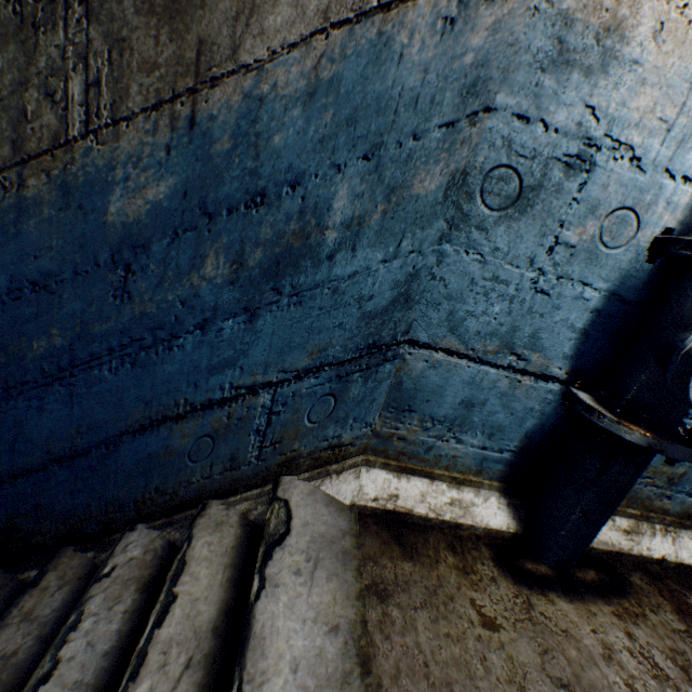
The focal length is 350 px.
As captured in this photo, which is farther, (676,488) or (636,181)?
(676,488)

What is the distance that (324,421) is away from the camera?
1.18m

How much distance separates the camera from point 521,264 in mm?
1013

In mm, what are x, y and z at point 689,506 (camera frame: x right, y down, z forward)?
(1401, 655, 1412)

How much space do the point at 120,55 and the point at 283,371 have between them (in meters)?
0.87

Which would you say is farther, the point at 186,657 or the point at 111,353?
the point at 111,353

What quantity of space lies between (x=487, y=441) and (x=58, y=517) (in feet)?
5.24

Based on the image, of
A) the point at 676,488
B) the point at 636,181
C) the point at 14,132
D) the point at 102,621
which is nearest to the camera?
the point at 14,132

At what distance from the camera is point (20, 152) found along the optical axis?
2.80 ft

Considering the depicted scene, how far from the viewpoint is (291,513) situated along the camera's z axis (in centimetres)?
110

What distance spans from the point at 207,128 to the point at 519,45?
77 centimetres

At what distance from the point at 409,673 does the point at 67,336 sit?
1278 millimetres

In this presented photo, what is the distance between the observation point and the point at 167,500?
127cm

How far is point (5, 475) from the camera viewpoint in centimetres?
120

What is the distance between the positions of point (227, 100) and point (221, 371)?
730mm

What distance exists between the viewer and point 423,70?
0.83 metres

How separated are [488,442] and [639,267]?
2.36 ft

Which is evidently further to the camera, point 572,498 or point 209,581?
point 572,498

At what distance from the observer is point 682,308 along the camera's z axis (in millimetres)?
946

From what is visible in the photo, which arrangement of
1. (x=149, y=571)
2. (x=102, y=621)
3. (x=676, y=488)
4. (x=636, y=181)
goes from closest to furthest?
(x=636, y=181) → (x=102, y=621) → (x=149, y=571) → (x=676, y=488)

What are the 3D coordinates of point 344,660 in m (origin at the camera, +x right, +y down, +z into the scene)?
(0.00, 0.71, 0.78)

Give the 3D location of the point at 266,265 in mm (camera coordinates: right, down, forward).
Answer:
(-225, -228, 980)

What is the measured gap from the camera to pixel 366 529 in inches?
45.4
